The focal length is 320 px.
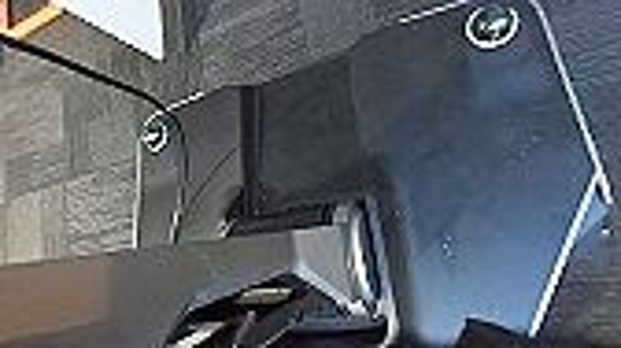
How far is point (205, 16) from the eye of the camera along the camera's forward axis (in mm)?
914

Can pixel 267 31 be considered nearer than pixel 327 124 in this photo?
No

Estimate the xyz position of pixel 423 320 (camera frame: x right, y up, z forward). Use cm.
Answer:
(13.5, -15.9, 35.8)

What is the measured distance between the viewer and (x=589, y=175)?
1.069 feet

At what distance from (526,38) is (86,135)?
46.46 inches

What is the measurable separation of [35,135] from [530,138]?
145.3cm

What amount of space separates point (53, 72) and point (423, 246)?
1355 mm

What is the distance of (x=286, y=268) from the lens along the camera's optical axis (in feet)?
0.774

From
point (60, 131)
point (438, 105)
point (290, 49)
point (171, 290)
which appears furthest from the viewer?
point (60, 131)

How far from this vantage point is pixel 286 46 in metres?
0.804

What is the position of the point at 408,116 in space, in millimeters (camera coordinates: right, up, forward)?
(138, 78, 416)

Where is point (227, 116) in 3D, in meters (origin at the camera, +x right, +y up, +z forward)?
(-0.125, 0.101, 0.542)

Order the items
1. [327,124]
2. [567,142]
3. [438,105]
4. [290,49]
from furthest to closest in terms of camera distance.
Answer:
[290,49]
[327,124]
[438,105]
[567,142]

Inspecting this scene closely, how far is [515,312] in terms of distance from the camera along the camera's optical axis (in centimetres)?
32.6

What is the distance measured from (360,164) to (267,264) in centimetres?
27.7

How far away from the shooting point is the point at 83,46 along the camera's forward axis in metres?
1.155

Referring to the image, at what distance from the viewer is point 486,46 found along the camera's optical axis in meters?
0.390

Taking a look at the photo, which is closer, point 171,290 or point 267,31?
point 171,290

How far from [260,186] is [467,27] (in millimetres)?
357

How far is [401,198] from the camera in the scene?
15.63 inches

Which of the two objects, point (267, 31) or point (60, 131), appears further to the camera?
point (60, 131)

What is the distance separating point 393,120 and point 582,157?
0.200 m

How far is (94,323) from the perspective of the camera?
105mm
